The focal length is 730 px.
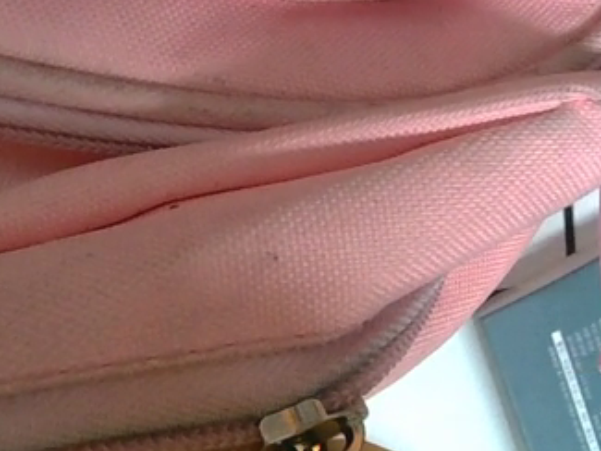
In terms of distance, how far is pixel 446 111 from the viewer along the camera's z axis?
98mm

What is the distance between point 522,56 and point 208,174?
2.21 inches

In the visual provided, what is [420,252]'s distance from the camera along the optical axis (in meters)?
0.092

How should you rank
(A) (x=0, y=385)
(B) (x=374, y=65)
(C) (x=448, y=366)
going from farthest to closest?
1. (C) (x=448, y=366)
2. (B) (x=374, y=65)
3. (A) (x=0, y=385)

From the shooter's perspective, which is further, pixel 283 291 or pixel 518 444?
pixel 518 444

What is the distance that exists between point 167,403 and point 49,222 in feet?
0.091

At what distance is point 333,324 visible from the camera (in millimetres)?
90

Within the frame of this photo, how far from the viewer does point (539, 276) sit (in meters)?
0.219

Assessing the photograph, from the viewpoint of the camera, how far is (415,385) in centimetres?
20.6

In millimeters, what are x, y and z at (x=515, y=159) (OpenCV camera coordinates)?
(28, -9, 97)

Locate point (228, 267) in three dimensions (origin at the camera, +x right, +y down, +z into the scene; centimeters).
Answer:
(-0.9, 0.5, 8.9)

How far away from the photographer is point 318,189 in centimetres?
9.4

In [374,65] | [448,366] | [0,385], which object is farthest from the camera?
[448,366]

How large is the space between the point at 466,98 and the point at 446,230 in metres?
0.019

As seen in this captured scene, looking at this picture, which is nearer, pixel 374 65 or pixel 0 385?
pixel 0 385

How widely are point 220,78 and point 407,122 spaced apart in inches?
1.04

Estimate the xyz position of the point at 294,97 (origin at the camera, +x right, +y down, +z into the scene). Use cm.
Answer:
(-0.1, -1.9, 10.5)

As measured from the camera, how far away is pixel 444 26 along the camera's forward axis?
0.371ft

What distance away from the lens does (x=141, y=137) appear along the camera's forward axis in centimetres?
10.0

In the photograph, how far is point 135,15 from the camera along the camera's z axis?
3.83 inches

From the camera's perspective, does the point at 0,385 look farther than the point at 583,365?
No

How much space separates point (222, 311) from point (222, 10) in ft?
0.139
